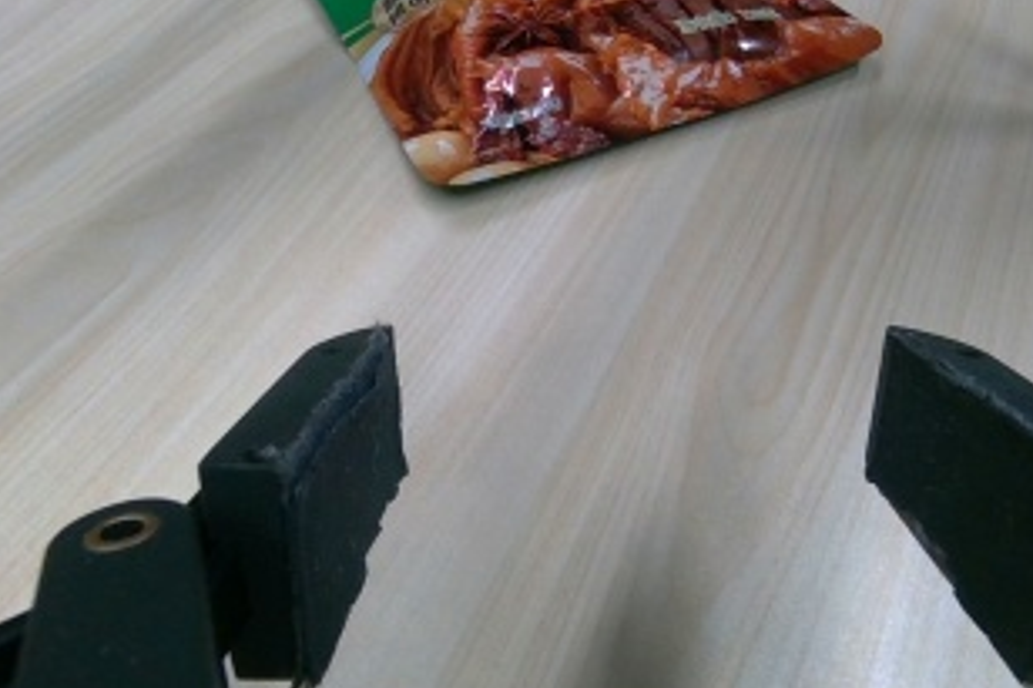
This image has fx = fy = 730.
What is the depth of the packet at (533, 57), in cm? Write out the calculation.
True size ≈ 16.6 cm
Edges: (353, 57), (863, 57)
Apparent size = 863 - 353 = 510 px
Distance = focal length · true size / apparent size = 730 · 16.6 / 510 = 23.8 cm
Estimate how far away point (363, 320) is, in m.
0.181
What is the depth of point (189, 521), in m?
0.065
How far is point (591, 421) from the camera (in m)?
0.166
